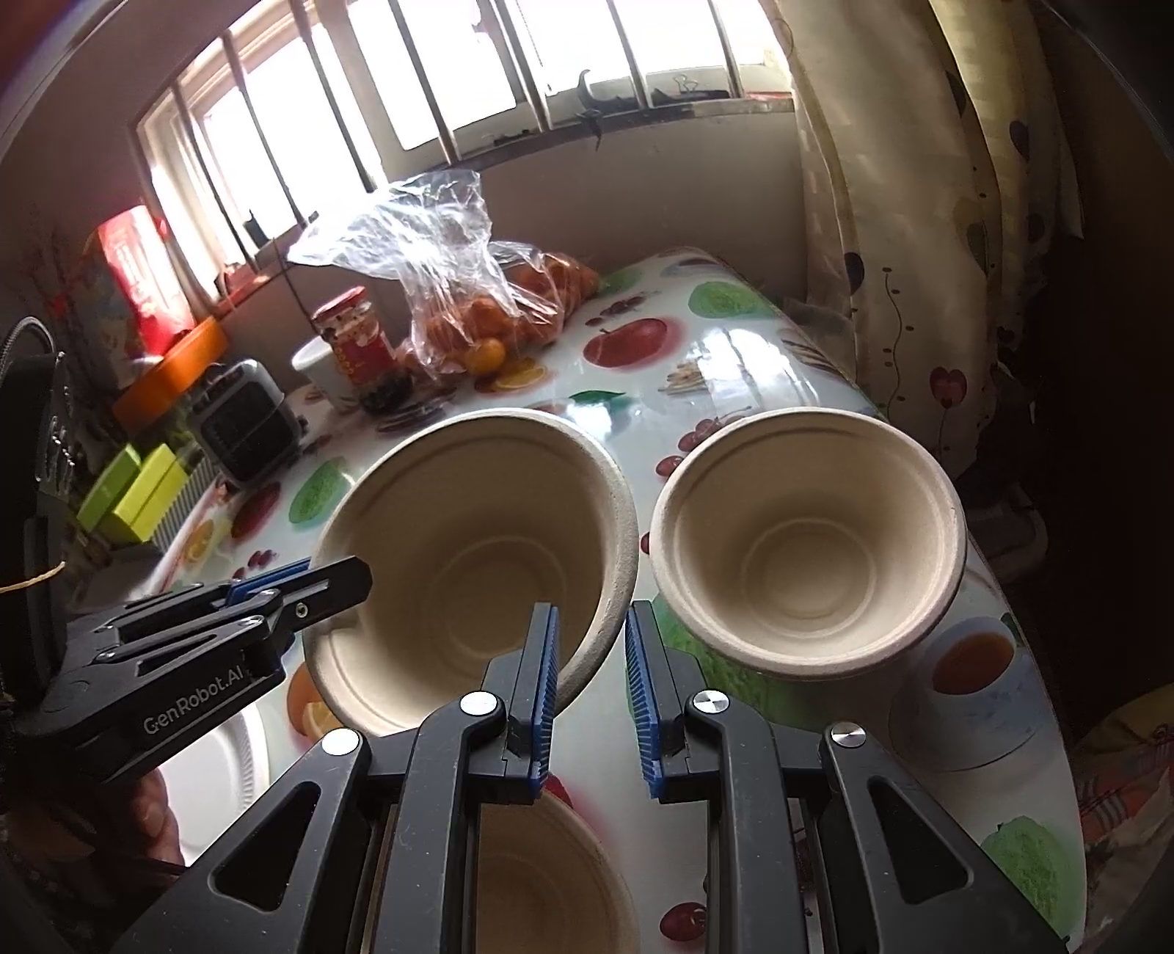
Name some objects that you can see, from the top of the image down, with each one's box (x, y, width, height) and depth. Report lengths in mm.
- clear plastic bag: [288, 170, 310, 206], 406 mm
- orange fruit: [506, 263, 46, 33], 427 mm
- orange fruit: [579, 264, 22, 36], 490 mm
- glass jar: [311, 286, 101, 128], 384 mm
- orange fruit: [461, 295, 50, 46], 407 mm
- orange fruit: [425, 315, 42, 38], 418 mm
- white cup: [291, 337, 67, 76], 432 mm
- orange fruit: [462, 337, 45, 40], 415 mm

